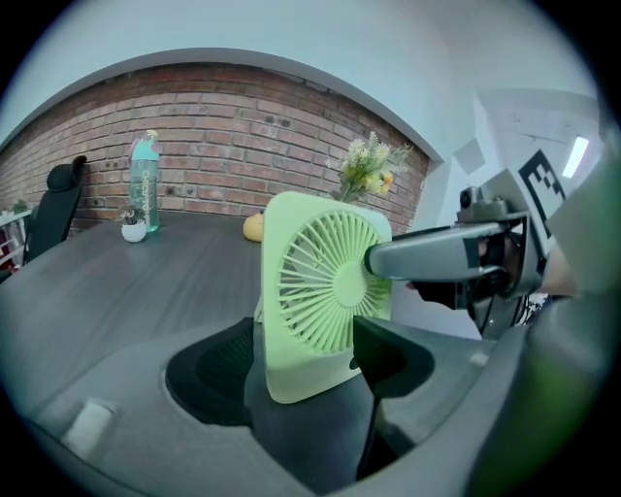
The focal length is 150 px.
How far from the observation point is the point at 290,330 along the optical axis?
8.3 cm

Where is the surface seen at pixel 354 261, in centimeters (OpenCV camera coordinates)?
(3.4, 1.2, 10.5)

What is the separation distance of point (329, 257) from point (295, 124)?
704mm

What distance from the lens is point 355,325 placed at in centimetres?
8.9

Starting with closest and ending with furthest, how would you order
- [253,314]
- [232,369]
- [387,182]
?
[232,369] → [253,314] → [387,182]

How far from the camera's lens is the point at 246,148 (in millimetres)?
518

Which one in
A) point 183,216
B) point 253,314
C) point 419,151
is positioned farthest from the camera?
point 419,151

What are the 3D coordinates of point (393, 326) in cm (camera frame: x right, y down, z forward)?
(4.6, 4.4, 6.7)

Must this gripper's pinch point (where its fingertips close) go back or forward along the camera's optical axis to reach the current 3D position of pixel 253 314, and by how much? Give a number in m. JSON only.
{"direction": "forward", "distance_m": 0.061}

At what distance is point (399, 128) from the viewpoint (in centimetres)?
62.4

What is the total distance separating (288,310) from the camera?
8.2 cm

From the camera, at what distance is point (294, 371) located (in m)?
0.10

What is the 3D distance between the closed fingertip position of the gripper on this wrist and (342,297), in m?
0.03

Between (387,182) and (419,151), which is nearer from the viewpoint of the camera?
(387,182)

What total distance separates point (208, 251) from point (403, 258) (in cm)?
34.4

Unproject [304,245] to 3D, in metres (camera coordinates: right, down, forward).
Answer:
(-0.002, -0.001, 0.092)

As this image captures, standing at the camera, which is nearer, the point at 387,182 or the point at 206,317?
the point at 206,317

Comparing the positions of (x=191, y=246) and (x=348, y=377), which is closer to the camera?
(x=348, y=377)

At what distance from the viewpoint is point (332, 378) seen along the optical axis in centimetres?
10.1

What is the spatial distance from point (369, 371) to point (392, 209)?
3.391 feet

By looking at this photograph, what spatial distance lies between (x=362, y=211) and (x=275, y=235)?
0.08 m

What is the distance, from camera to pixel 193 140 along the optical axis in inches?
16.85

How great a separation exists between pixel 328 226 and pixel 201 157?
2.231ft

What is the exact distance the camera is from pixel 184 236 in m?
0.32

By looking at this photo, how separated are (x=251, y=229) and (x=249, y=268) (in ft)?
0.47

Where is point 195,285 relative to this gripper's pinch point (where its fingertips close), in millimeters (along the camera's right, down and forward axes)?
(-177, 7, 75)

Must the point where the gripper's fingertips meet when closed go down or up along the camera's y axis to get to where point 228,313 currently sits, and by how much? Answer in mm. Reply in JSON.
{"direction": "down", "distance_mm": 31}
